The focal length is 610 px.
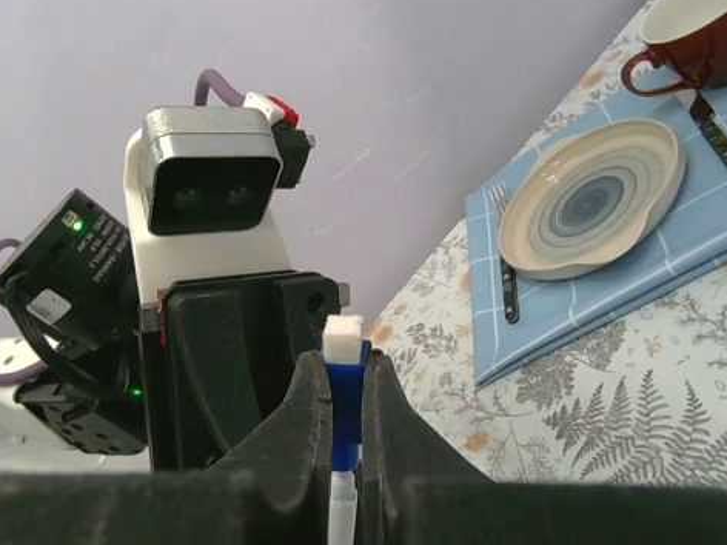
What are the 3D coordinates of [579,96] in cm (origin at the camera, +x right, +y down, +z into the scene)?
(26.6, -21.7, 75.2)

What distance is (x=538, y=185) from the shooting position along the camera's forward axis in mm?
649

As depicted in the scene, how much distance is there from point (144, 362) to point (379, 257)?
1.949ft

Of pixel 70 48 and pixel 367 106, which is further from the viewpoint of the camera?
pixel 367 106

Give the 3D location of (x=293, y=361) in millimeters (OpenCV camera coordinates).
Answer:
(-24, 30, 207)

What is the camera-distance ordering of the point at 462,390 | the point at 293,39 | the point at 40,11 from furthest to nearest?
the point at 293,39 > the point at 40,11 > the point at 462,390

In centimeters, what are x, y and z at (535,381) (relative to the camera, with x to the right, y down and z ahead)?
(14.3, 9.0, 50.1)

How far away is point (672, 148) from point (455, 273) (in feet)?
0.857

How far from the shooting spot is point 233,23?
2.207ft

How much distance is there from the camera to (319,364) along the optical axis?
0.135 m

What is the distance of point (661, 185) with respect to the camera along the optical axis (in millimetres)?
515

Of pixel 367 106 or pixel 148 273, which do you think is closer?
pixel 148 273

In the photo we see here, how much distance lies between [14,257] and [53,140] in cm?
46.1

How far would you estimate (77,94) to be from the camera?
0.644 m

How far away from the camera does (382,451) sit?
0.086 metres

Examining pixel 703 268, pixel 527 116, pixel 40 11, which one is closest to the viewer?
pixel 703 268

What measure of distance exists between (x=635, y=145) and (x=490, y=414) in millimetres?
293

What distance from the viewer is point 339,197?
758mm

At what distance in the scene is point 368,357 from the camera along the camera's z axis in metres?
0.140

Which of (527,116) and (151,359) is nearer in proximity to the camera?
(151,359)

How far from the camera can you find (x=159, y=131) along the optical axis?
0.186 meters

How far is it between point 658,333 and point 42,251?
0.402m

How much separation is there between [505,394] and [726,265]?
0.194 metres
